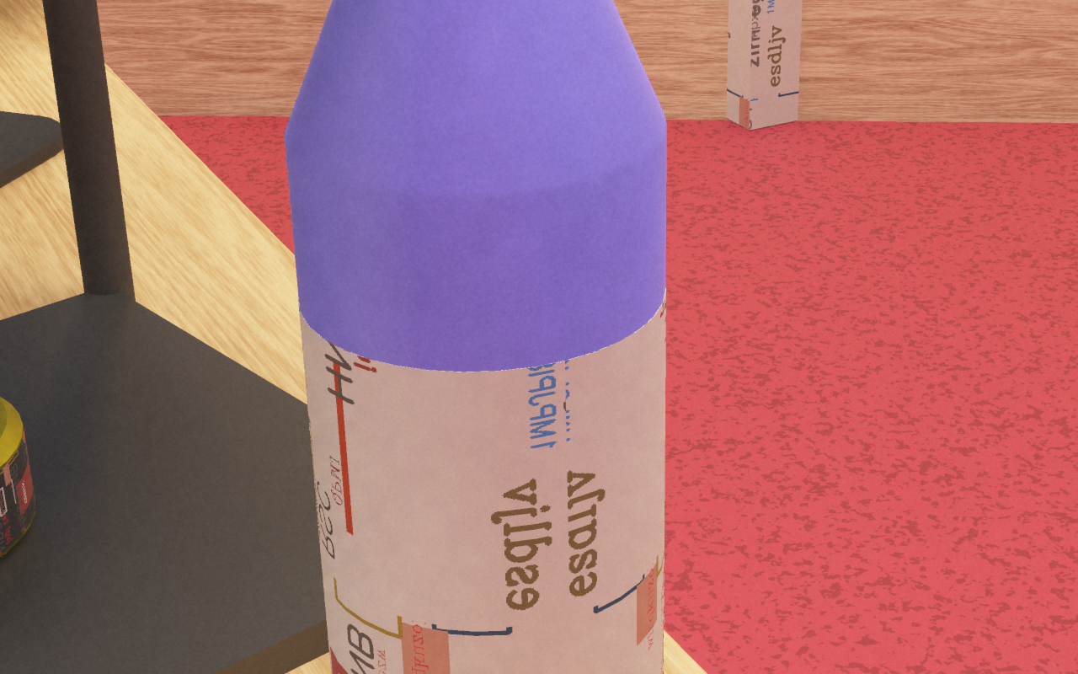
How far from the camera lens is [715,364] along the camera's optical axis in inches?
84.75

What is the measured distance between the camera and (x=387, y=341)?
0.358 m

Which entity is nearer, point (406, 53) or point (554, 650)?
point (406, 53)

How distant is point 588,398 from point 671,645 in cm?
18.3

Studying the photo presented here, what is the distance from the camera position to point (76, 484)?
596 mm

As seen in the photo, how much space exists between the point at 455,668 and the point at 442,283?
8.7 cm

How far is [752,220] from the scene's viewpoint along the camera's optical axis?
2.532 metres

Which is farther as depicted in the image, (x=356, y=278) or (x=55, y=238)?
(x=55, y=238)

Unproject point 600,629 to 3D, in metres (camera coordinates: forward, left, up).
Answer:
(0.391, -0.013, -0.061)

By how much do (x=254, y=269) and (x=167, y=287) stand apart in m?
0.037

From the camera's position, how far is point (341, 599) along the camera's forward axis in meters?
0.399

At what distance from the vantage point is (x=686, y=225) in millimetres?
2522

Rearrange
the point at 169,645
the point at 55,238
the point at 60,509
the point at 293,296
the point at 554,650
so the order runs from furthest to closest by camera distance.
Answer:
the point at 55,238 → the point at 293,296 → the point at 60,509 → the point at 169,645 → the point at 554,650

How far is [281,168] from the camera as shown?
108.32 inches

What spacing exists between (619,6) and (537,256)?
8.297ft

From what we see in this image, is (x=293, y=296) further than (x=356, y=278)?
Yes

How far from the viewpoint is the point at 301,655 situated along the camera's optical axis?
0.524 metres

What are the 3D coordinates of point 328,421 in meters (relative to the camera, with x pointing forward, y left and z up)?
(0.380, 0.043, -0.017)

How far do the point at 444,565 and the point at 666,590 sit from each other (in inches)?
54.58

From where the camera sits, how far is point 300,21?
288.3 centimetres

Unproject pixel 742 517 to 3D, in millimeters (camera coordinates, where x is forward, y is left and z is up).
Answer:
(1854, -201, -178)

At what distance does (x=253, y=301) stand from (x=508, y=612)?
38.6 centimetres

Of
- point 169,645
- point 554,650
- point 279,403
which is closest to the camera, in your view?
point 554,650
